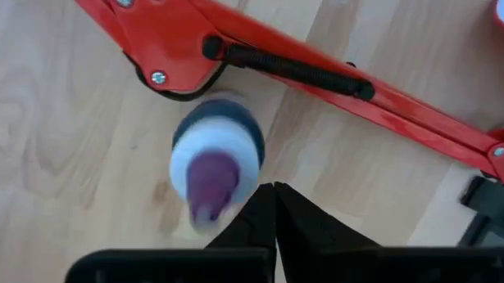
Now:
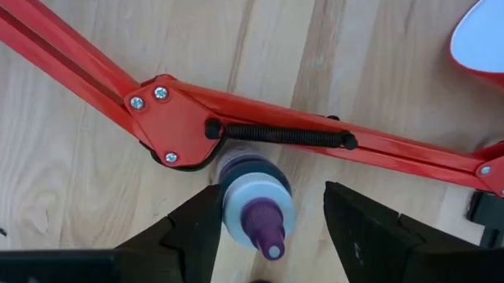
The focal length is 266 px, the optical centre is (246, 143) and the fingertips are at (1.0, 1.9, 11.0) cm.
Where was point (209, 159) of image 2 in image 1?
[202, 89]
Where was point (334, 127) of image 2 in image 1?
[350, 71]
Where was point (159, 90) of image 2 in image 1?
out of view
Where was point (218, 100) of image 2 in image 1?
[224, 13]
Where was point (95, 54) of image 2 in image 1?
out of view
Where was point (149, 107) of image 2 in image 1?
[138, 6]
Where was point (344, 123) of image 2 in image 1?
[361, 71]
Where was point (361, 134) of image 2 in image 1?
[378, 86]
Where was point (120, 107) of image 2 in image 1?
[105, 4]
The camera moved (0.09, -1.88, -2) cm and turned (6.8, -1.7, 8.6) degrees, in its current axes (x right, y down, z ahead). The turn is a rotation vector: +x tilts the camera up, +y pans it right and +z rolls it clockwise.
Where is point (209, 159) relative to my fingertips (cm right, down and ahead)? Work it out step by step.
Match in image 1: (202, 89)
Lens distortion: small
Corrected for the turn = (202, 89) rotated by (-6.8, 1.7, -8.6) degrees = (206, 128)
Shift in y = 128 − 159 = -31 px
Pixels from centre = 128 − 143 = -15 px
Depth = (focal length × move down − pixels from centre × move ahead) ÷ shift = (266 × (-1.88) − (-15) × (-2)) ÷ (-31) = (-500.08 − 30) ÷ (-31) = -530.08 ÷ (-31) = 17.1 cm
Right of the camera = (x − centre x) × depth ÷ focal length = (209 − 246) × 17.1 ÷ 266 = -2.4 cm
Down from the camera = (y − centre y) × depth ÷ focal length = (159 − 143) × 17.1 ÷ 266 = 1.0 cm
From the fingertips = (right, down, depth) − fingertips = (-2.4, 1.0, 17.1) − (1.0, 1.9, 11.0) = (-3.4, -0.9, 6.1) cm
If I closed now, would that point be between the fingertips? no
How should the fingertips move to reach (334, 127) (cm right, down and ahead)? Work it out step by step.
Match in image 1: (350, 71)
Lens distortion: small
Corrected for the turn = (350, 71) rotated by (-6.8, 1.7, -8.6) degrees = (347, 88)
Shift in y = 88 − 127 = -39 px
Pixels from centre = 88 − 143 = -55 px
Depth = (focal length × move down − pixels from centre × move ahead) ÷ shift = (266 × (-1.88) − (-55) × (-2)) ÷ (-39) = (-500.08 − 110) ÷ (-39) = -610.08 ÷ (-39) = 15.6 cm
Right of the camera = (x − centre x) × depth ÷ focal length = (334 − 246) × 15.6 ÷ 266 = 5.2 cm
Down from the camera = (y − centre y) × depth ÷ focal length = (127 − 143) × 15.6 ÷ 266 = -0.9 cm
From the fingertips = (right, down, depth) − fingertips = (5.2, -0.9, 15.6) − (1.0, 1.9, 11.0) = (4.2, -2.8, 4.6) cm
If I closed now, would that point be between the fingertips? no
